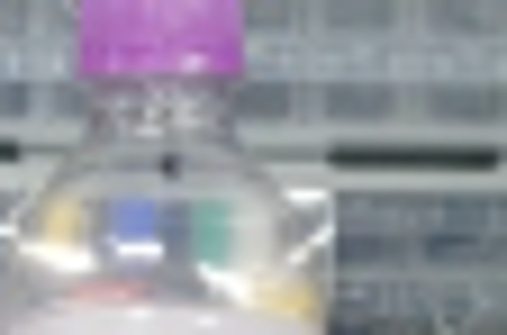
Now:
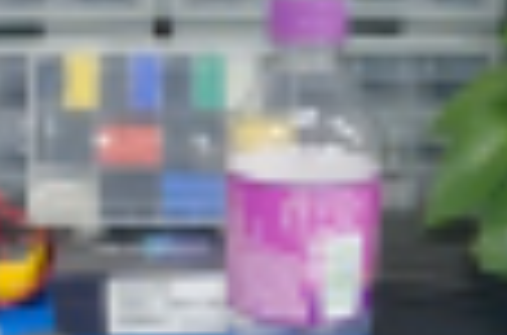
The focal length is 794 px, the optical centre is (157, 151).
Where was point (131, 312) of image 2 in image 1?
out of view
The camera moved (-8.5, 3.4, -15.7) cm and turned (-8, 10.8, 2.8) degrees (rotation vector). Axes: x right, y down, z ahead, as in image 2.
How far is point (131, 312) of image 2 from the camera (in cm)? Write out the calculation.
In image 1: out of view, so can't triangulate
Estimated depth ≈ 52.2 cm
